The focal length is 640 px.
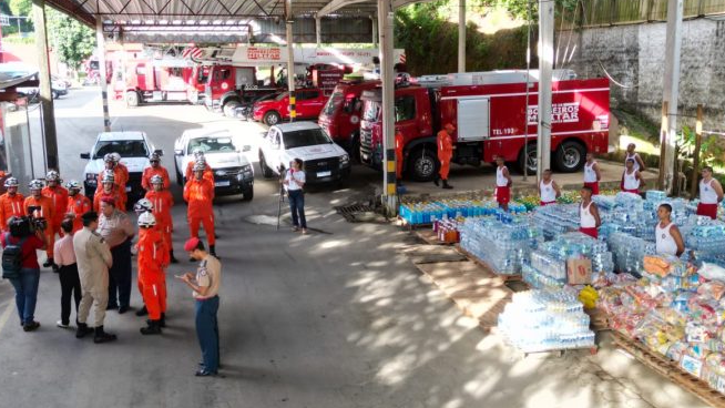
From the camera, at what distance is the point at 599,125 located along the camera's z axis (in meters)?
18.1

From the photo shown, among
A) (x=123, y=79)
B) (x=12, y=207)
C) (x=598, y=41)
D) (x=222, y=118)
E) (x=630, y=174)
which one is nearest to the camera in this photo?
(x=12, y=207)

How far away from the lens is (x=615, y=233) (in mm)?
10037

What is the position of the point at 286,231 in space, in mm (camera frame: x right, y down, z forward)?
(-1600, 566, 13584)

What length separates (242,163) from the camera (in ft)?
52.7

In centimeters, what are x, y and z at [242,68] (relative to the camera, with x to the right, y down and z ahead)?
(-699, -790, 3707)

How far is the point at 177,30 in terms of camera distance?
3598 cm

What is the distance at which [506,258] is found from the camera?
10086 mm

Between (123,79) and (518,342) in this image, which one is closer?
(518,342)

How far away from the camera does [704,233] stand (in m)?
9.82

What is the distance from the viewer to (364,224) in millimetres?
14056

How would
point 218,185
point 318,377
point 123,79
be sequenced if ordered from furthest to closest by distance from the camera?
point 123,79 → point 218,185 → point 318,377

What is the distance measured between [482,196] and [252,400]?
9.79 metres

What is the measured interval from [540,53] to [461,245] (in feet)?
21.2

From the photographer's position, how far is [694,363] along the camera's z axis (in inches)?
266

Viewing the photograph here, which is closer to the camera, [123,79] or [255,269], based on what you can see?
[255,269]

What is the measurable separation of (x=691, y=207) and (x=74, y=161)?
61.1 ft

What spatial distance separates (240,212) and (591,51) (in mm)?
17058

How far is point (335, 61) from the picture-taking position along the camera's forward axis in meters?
33.0

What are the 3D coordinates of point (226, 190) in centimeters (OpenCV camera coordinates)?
(-333, -35, 1575)

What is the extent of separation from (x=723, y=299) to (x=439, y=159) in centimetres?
1006

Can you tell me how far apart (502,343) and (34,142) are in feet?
78.1

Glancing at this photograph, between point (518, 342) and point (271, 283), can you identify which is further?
point (271, 283)
